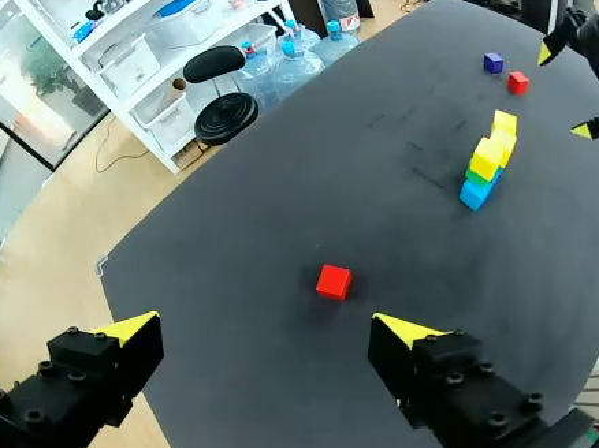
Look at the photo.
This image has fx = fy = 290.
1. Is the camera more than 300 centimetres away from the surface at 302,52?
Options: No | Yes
No
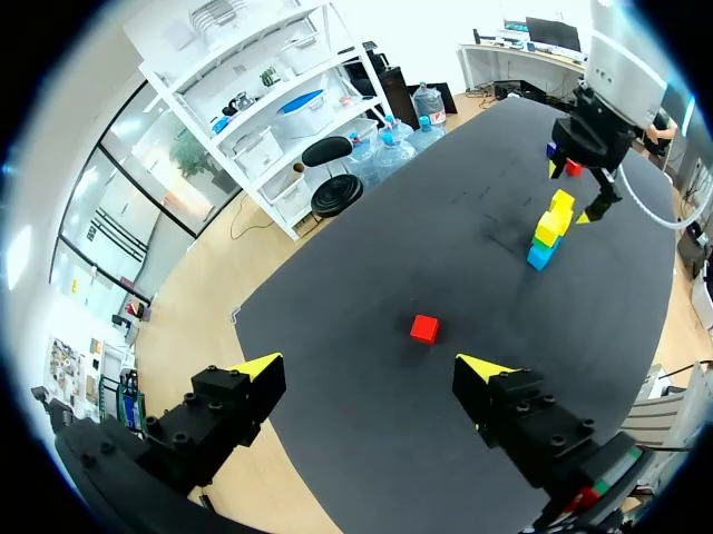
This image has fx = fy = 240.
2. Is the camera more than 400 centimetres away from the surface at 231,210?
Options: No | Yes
No
